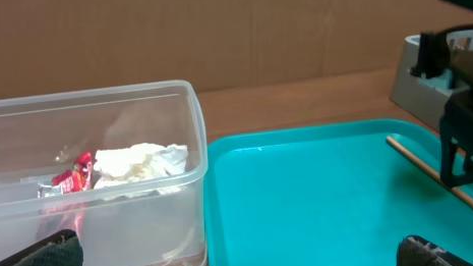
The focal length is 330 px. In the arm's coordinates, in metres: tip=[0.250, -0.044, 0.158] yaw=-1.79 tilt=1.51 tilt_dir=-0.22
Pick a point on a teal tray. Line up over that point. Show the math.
Teal tray: pixel (317, 198)
Going straight down, the gripper lands: below the picture
Gap right in the picture ≈ 0.078 m
Gap up in the picture ≈ 0.209 m
Picture right, in the arm's axes = (cos(yaw), sin(yaw)) = (cos(-1.79), sin(-1.79)) = (-0.217, -0.976)
Picture up, in the arm's axes = (-sin(yaw), cos(yaw)) = (0.976, -0.217)
Move = gap right * picture right + gap up * picture up = 0.078 * (-0.217, -0.976) + 0.209 * (0.976, -0.217) = (0.187, -0.121) m
Goal = tip + move = (0.250, -0.044) + (0.187, -0.121) = (0.437, -0.165) m
Distance to move = sqrt(0.187^2 + (-0.121)^2) = 0.223 m
Lined up before moving (within 0.02 m)? 0.223 >= 0.02, so no
